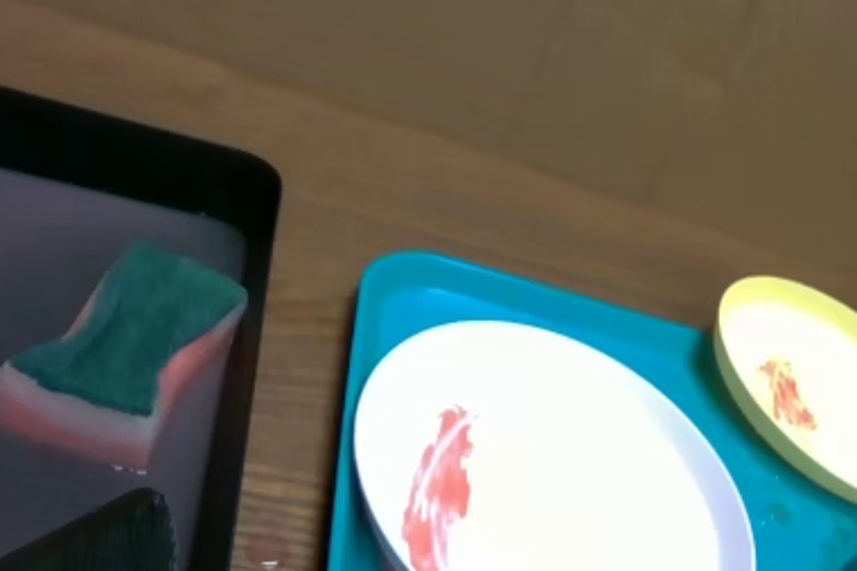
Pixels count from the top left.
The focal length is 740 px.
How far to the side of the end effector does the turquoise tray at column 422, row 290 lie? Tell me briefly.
62 mm left or so.

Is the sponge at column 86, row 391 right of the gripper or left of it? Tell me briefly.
Left, no doubt.

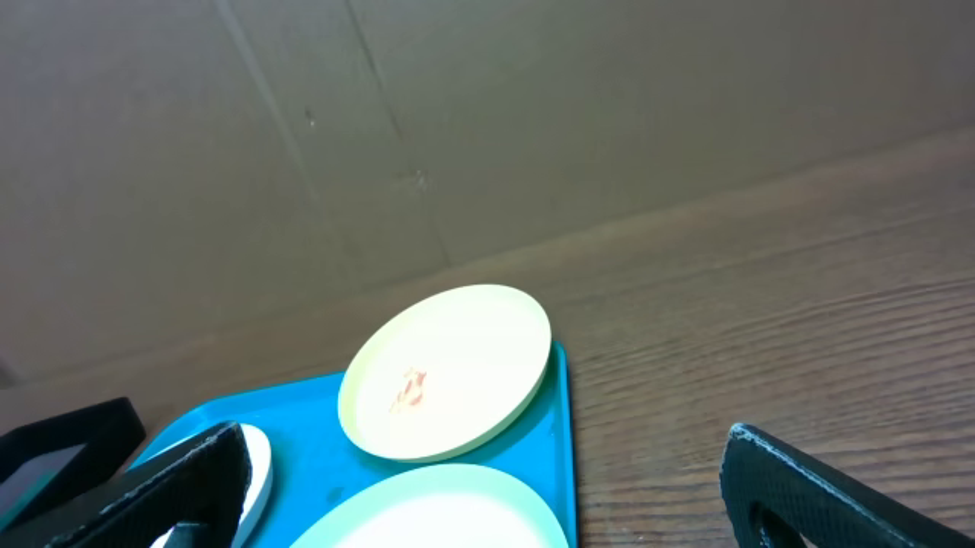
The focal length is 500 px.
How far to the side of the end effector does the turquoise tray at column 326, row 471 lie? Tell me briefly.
122 mm left or so.

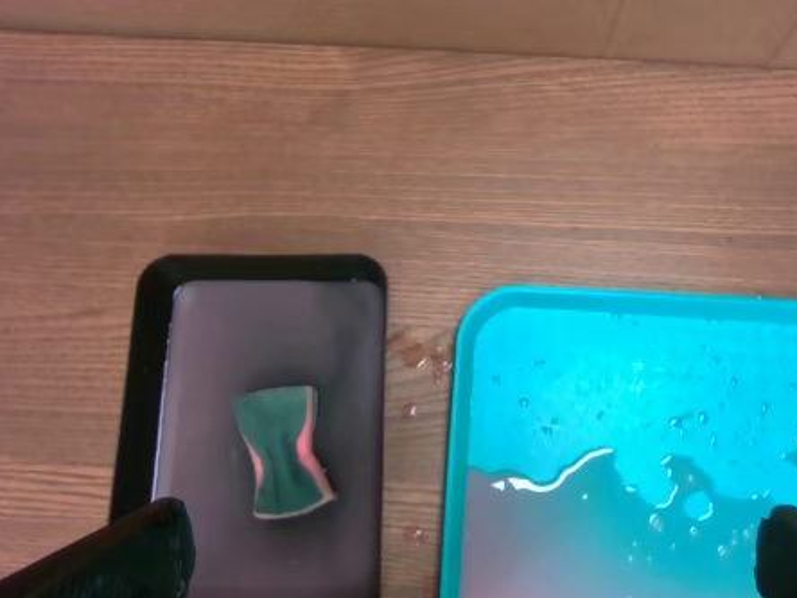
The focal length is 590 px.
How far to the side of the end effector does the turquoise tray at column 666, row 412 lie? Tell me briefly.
147 mm right or so.

